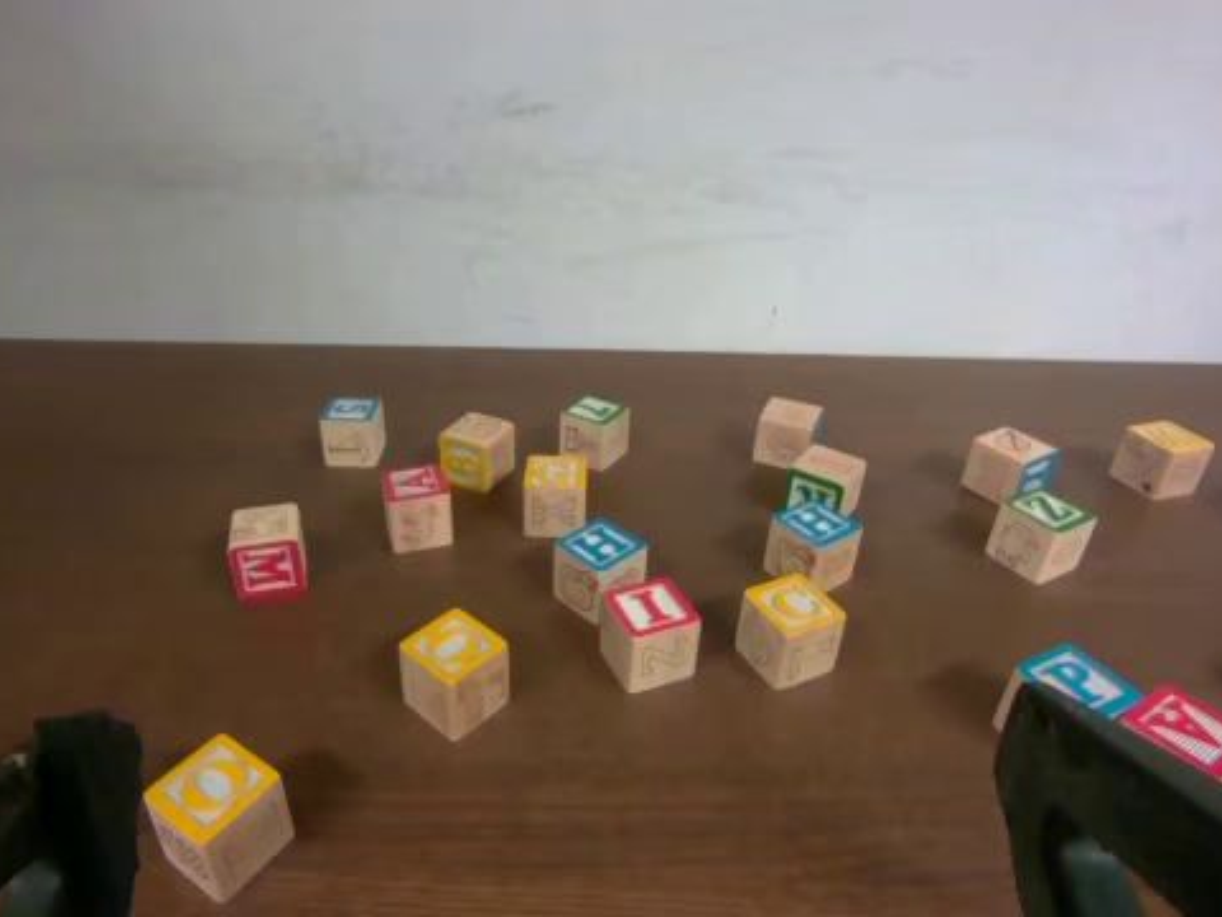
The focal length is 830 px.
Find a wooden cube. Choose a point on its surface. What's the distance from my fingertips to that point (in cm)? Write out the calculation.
Where the fingertips would meet: at (534, 753), depth ~ 9.5 cm
Wooden cube: at (217, 803), depth ~ 24.8 cm
Ahead = object depth - fingertip depth = 24.8 - 9.5 = 15.3 cm
Right of the fingertips ~ -9.7 cm
Down from the fingertips ~ 7.0 cm
Straight-line distance = sqrt(ahead**2 + right**2 + down**2) = sqrt(15.3**2 + (-9.7)**2 + 7.0**2) = 19.4 cm
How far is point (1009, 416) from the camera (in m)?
0.544
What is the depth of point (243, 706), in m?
0.323
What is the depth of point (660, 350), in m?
0.634
